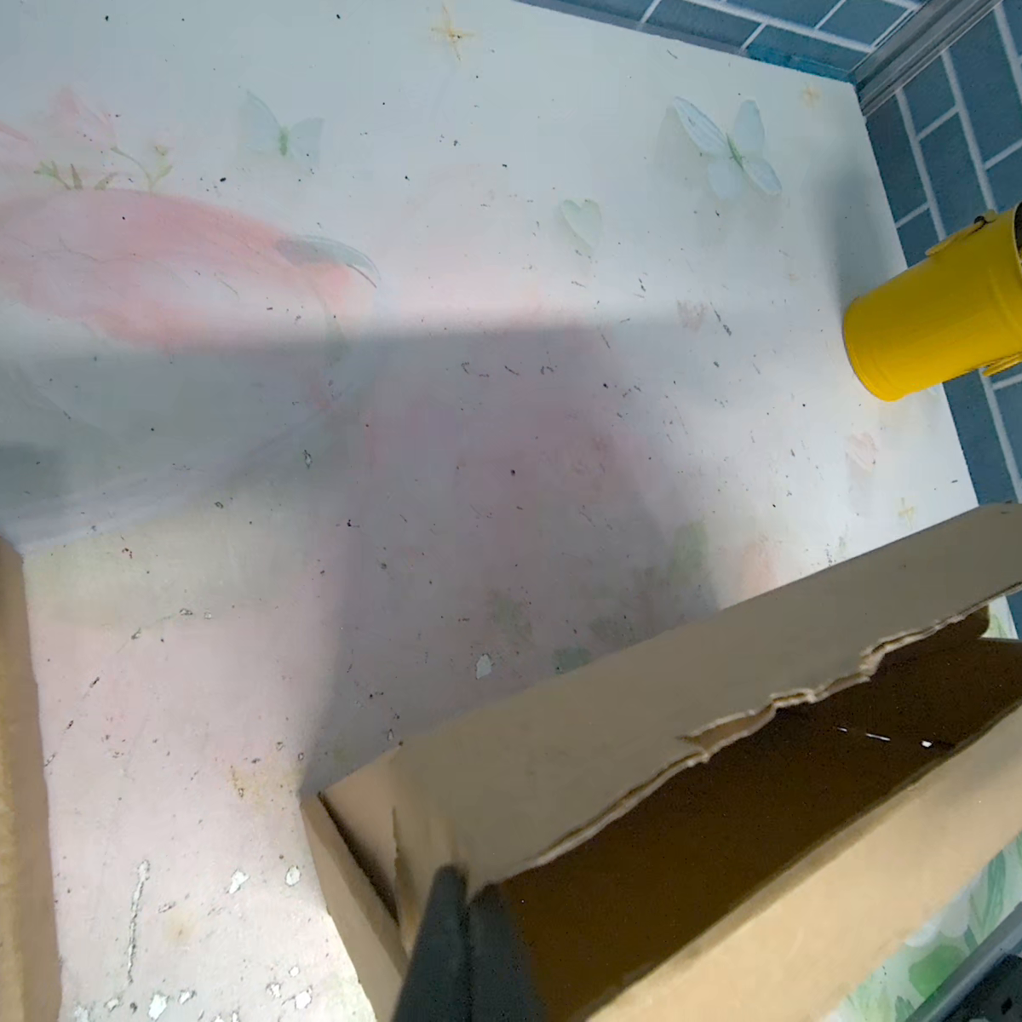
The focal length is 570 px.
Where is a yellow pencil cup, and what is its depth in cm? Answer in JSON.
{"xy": [956, 317], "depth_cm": 42.7}
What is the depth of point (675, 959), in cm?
13.6
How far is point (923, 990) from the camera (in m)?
0.414
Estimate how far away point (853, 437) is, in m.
0.480
